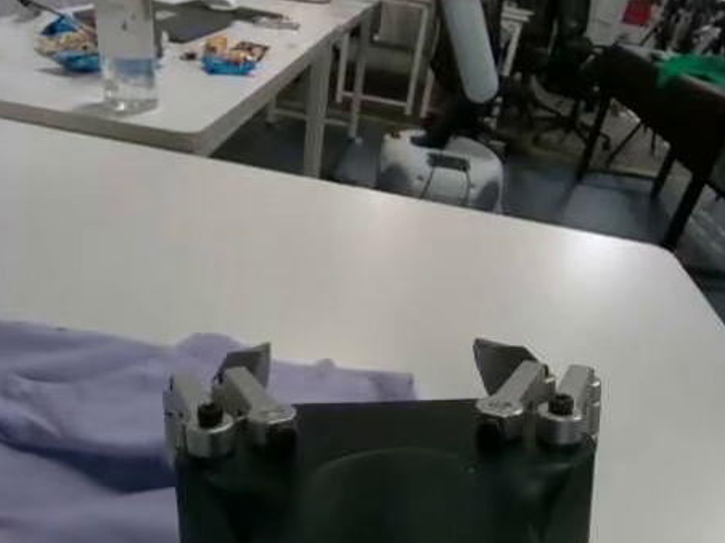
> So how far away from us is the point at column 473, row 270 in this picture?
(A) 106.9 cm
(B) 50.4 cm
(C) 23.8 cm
(B)
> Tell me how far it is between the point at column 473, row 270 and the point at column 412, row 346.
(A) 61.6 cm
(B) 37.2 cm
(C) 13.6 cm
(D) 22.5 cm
(C)
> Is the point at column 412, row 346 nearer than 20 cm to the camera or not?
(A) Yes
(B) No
(B)
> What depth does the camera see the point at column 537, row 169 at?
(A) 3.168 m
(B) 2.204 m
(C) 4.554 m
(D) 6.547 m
(A)
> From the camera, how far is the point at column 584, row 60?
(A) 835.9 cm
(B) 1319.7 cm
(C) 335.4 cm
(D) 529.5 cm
(C)
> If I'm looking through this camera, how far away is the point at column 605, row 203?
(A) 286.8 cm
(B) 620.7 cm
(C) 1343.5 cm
(A)
